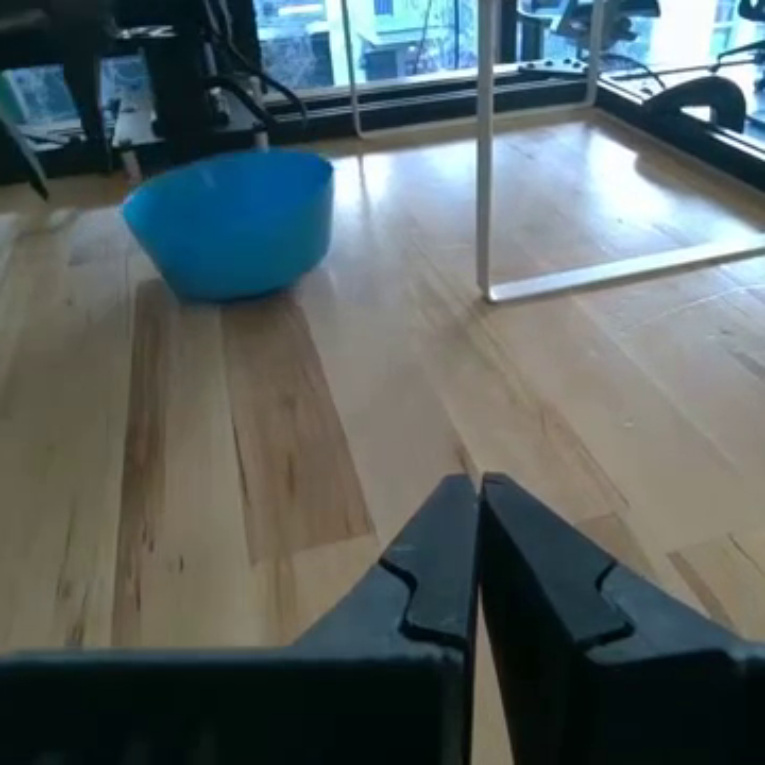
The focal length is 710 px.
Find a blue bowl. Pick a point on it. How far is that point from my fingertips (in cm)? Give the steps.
Where the fingertips would meet: pixel (484, 506), depth ≈ 10.9 cm
Blue bowl: pixel (226, 241), depth ≈ 34.7 cm
Forward = object depth − fingertip depth = 34.7 − 10.9 = 23.8 cm
Right of the fingertips ≈ -10.4 cm
Down from the fingertips ≈ -9.0 cm
Total distance = √(forward² + right² + down²) = √(23.8² + (-10.4)² + (-9.0)²) = 27.5 cm
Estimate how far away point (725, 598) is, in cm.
21.4
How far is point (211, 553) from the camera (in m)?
0.241
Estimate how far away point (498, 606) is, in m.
0.089
